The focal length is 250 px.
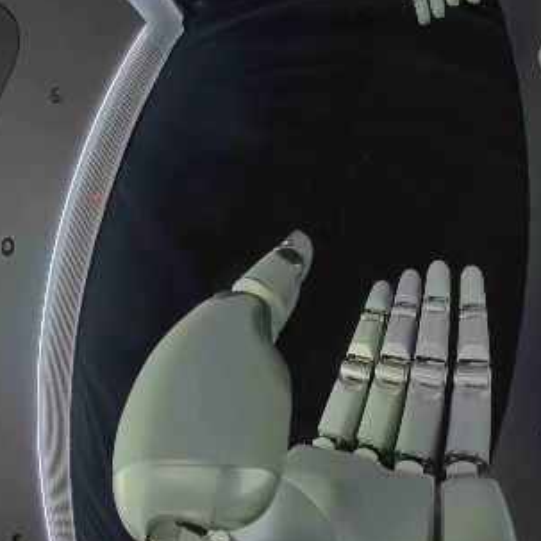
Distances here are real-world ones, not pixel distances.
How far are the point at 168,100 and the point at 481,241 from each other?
1.287m

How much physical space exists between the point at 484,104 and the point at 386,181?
33.5 centimetres

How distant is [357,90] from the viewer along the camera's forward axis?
573 millimetres

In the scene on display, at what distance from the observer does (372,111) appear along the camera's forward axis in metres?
0.540

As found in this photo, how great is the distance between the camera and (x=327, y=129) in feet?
1.931

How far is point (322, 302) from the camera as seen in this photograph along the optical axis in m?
0.503

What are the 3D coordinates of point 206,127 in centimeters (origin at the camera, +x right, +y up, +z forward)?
(-24.1, 41.9, 83.1)

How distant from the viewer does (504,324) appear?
0.337m

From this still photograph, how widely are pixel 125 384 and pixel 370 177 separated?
977 mm

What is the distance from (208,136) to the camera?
811 mm

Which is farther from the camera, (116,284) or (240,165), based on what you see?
(116,284)

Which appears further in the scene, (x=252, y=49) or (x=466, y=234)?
(x=252, y=49)

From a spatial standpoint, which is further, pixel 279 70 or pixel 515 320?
pixel 279 70

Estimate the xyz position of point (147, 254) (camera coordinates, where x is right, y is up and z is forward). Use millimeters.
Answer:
(-459, 56, 851)

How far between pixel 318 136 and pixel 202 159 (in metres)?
0.407

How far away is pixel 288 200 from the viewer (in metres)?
0.599

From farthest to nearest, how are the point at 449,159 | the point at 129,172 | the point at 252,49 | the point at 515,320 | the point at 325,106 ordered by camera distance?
the point at 129,172
the point at 252,49
the point at 325,106
the point at 449,159
the point at 515,320

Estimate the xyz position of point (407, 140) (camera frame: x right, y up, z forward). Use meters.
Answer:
(0.308, 0.253, 0.478)

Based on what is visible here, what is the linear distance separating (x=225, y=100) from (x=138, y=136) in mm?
603

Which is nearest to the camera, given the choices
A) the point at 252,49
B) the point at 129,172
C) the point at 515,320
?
the point at 515,320

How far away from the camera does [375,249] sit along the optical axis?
1.538 ft

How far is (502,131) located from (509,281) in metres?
0.299

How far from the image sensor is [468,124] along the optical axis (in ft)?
1.352
